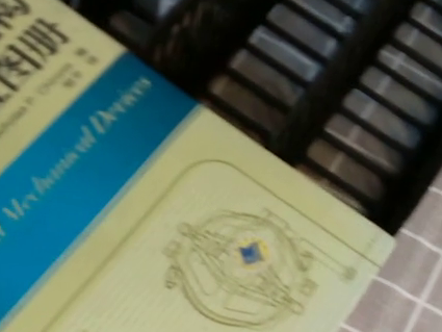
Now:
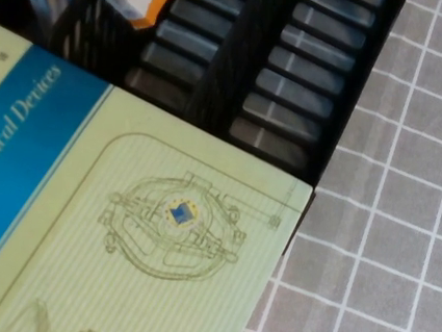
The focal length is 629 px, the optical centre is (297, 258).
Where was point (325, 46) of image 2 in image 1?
[421, 69]
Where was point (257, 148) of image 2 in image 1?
[333, 173]
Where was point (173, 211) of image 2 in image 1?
[242, 250]
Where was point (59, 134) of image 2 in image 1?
[136, 152]
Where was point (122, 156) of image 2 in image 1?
[197, 184]
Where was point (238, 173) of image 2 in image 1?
[315, 218]
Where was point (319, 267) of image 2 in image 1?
[379, 308]
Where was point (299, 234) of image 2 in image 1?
hidden
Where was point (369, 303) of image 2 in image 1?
out of view
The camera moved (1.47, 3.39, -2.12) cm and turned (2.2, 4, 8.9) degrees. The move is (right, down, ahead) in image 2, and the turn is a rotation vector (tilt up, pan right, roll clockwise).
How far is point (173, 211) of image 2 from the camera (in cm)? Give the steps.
Match in image 1: (242, 250)
Lens distortion: small
Corrected for the turn = (242, 250) rotated by (-2.2, -4, -8.9) degrees = (199, 286)
Shift in y = 286 - 211 = 75 px
Pixels from centre = 286 - 258 = 28 px
Depth = (focal length * move down - pixels from centre * move ahead) / shift = (629 * 3.39 - 28 * (-2.12)) / 75 = (2132.31 - (-59.36)) / 75 = 2191.67 / 75 = 29.2 cm
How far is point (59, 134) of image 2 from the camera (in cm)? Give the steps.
Match in image 1: (136, 152)
Lens distortion: small
Corrected for the turn = (136, 152) rotated by (-2.2, -4, -8.9) degrees = (76, 205)
Shift in y = 205 - 134 = 71 px
Pixels from centre = 205 - 258 = -53 px
Depth = (focal length * move down - pixels from centre * move ahead) / shift = (629 * 3.39 - (-53) * (-2.12)) / 71 = (2132.31 - 112.36) / 71 = 2019.95 / 71 = 28.4 cm
